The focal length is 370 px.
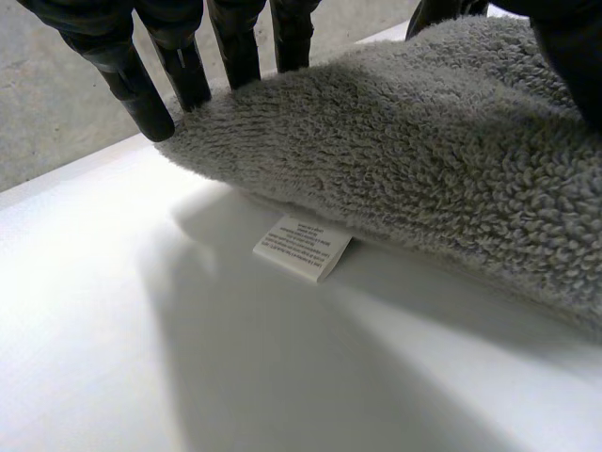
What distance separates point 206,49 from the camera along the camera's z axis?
24.15 inches

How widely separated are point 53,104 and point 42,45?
7.8 centimetres

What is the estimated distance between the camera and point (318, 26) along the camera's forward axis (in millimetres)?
703

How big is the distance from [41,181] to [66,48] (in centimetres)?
19.2

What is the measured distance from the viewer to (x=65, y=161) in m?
0.561

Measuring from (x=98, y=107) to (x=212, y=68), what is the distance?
0.636 ft

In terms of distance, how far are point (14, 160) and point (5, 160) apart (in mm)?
11

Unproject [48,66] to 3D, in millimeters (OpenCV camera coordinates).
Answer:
(-358, -230, 517)

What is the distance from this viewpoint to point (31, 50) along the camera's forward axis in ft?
1.649

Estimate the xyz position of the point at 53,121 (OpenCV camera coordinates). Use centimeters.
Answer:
(-36.7, -15.8, 53.9)

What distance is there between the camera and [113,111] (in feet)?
1.885

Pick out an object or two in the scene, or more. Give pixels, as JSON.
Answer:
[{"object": "small white printed label", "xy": [303, 247]}]

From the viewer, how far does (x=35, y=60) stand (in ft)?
1.666

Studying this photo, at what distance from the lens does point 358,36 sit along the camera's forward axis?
29.75 inches

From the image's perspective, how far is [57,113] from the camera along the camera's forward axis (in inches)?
21.22
